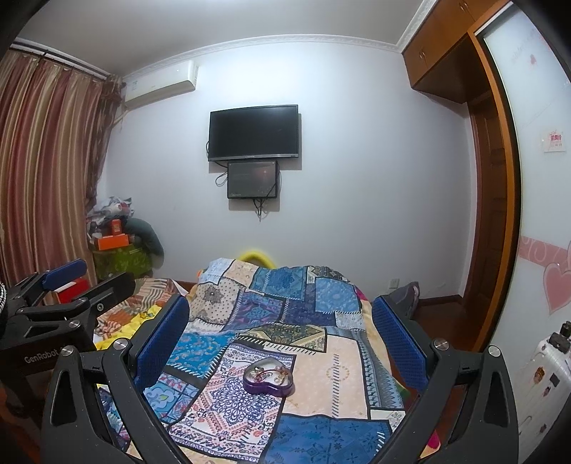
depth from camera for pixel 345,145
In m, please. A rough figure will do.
1.6 metres.
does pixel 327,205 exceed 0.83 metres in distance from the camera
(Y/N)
Y.
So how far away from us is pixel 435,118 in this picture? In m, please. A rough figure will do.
1.4 metres.
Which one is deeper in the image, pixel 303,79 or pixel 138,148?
Pixel 138,148.
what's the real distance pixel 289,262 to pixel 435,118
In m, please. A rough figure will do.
1.9 metres.
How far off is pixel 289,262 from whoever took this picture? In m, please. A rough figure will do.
1.8 metres.
